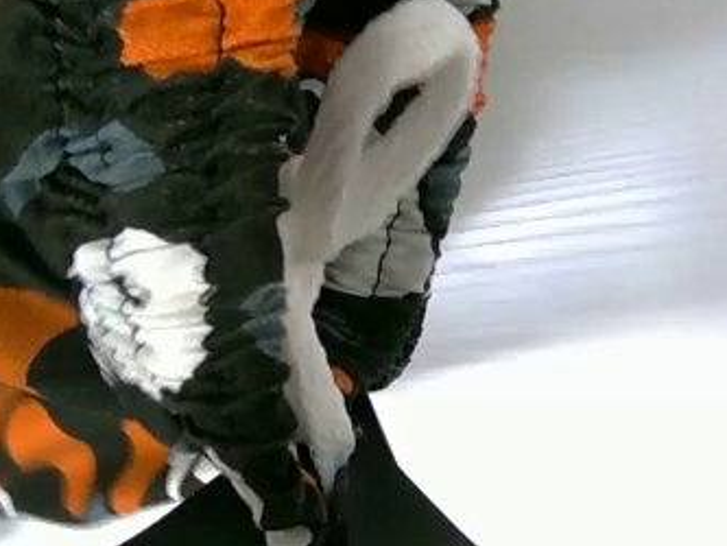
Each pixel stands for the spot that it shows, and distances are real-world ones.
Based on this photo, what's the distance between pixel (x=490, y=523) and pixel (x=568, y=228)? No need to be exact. 11 cm.
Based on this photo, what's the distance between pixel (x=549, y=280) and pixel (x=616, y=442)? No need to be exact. 5 cm.
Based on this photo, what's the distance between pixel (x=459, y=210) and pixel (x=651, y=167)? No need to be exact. 5 cm.
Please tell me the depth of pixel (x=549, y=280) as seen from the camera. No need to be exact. 21 cm.
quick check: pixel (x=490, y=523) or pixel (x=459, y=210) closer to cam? Pixel (x=459, y=210).
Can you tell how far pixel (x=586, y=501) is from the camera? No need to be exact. 24 cm.
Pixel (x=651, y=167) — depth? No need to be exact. 19 cm.
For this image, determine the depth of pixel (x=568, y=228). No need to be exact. 20 cm.
